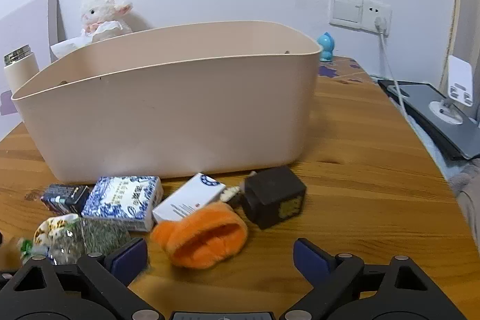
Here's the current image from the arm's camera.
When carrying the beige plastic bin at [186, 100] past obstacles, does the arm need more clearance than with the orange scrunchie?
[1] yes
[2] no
1
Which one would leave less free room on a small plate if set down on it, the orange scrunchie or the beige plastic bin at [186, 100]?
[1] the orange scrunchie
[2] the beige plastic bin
2
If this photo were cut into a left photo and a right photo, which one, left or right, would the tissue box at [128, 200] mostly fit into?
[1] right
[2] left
2
